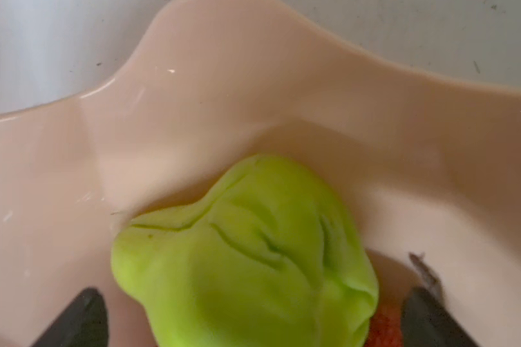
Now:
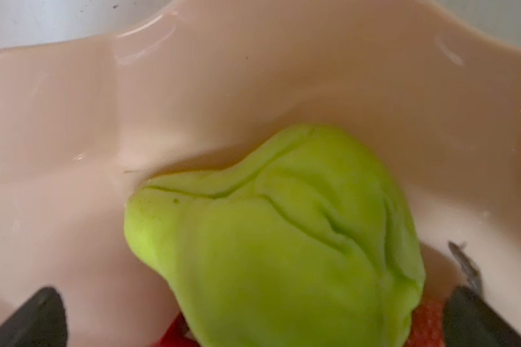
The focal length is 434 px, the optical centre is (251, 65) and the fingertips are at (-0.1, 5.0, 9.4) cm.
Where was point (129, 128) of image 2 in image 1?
[110, 174]
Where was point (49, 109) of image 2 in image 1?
[36, 164]
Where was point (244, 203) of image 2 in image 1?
[198, 233]
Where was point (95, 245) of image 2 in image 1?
[95, 280]
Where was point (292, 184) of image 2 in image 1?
[236, 212]
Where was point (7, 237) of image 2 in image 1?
[12, 282]
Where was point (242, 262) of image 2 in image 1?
[195, 286]
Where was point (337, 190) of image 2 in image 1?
[274, 213]
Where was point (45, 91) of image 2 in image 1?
[35, 148]
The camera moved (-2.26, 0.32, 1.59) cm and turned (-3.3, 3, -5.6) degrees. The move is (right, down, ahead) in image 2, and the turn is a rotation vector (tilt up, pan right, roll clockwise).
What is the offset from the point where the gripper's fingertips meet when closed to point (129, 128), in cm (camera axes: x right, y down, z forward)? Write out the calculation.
In image 1: (110, 174)
Lens distortion: small
Corrected for the turn = (110, 174) rotated by (3.3, -3, 5.6) degrees = (77, 134)
Disparity in x = 77 - 129 = -52 px
Pixels from centre = 77 - 251 = -174 px
Depth = (focal length * move right - pixels from centre * move ahead) / disparity = (434 * (-2.26) - (-174) * 1.59) / (-52) = (-980.84 - (-276.66)) / (-52) = -704.18 / (-52) = 13.5 cm
Right of the camera ~ -3.8 cm
Down from the camera ~ 1.8 cm
From the fingertips = (right, down, depth) - fingertips = (-3.8, 1.8, 13.5) - (-0.1, 5.0, 9.4) = (-3.7, -3.2, 4.1) cm
If I closed now, would that point be between the fingertips? no
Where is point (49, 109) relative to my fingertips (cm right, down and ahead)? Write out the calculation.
In image 1: (36, 164)
Lens distortion: small
Corrected for the turn = (36, 164) rotated by (3.3, -3, 5.6) degrees = (2, 118)
Disparity in x = 2 - 49 = -47 px
Pixels from centre = 2 - 251 = -249 px
Depth = (focal length * move right - pixels from centre * move ahead) / disparity = (434 * (-2.26) - (-249) * 1.59) / (-47) = (-980.84 - (-395.91)) / (-47) = -584.93 / (-47) = 12.4 cm
Right of the camera = (x - centre x) * depth / focal length = (49 - 251) * 12.4 / 434 = -5.8 cm
Down from the camera = (y - centre y) * depth / focal length = (109 - 65) * 12.4 / 434 = 1.3 cm
From the fingertips = (right, down, depth) - fingertips = (-5.8, 1.3, 12.4) - (-0.1, 5.0, 9.4) = (-5.7, -3.7, 3.0) cm
If I closed now, would that point be between the fingertips? no
